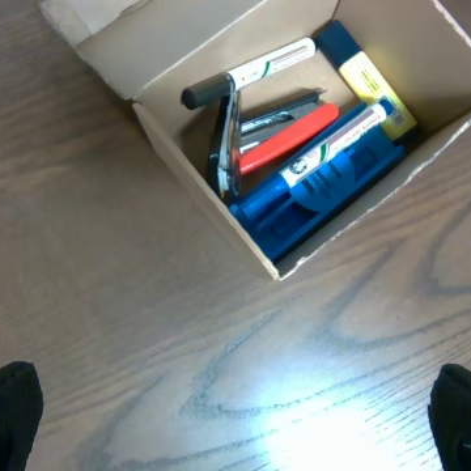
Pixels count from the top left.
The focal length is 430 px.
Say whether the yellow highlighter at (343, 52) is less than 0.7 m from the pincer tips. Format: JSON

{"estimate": true}

